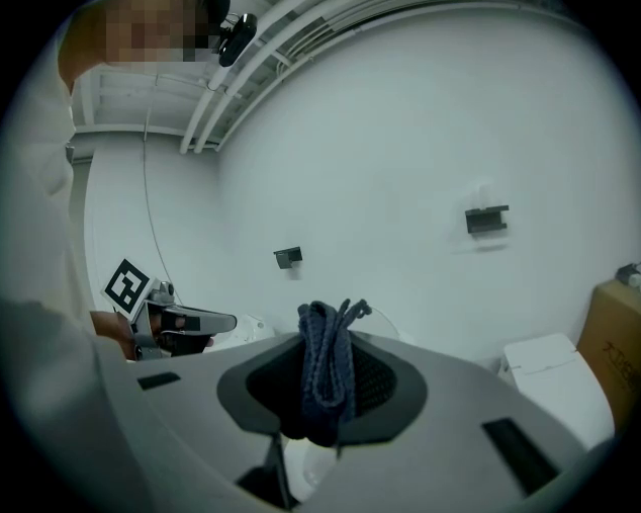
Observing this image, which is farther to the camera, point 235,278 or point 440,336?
point 235,278

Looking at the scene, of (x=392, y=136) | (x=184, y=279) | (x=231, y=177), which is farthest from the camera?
(x=231, y=177)

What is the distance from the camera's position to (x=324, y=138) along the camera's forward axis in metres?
0.820

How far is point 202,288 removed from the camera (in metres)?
1.400

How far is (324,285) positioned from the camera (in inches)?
39.34

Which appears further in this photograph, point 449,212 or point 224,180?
point 224,180

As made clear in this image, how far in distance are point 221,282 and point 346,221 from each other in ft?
5.055

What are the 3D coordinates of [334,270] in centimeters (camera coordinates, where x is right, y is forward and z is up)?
(8.4, 93.5, -8.8)

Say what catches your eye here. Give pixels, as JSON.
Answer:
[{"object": "dark blue cloth", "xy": [329, 361]}]

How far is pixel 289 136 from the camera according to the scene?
0.962 metres

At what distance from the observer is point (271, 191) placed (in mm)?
1142

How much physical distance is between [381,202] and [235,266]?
1.690 metres

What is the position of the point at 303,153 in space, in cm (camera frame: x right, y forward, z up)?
(-11.6, 92.0, 70.0)

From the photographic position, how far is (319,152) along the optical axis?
2.800ft

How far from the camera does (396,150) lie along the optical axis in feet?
2.019

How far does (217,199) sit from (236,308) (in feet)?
4.393

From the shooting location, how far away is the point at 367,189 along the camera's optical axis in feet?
2.429

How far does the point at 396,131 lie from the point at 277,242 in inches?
42.07
